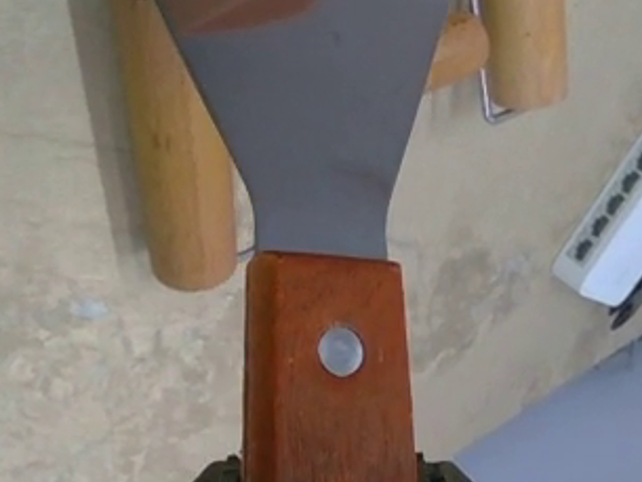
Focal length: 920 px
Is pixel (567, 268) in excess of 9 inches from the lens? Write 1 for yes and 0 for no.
1
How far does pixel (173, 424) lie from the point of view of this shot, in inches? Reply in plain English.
Looking through the camera, pixel (173, 424) is about 15.2 inches away.
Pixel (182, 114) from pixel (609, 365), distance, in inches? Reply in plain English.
Pixel (609, 365) lies at a distance from pixel (182, 114) of about 22.3 inches.
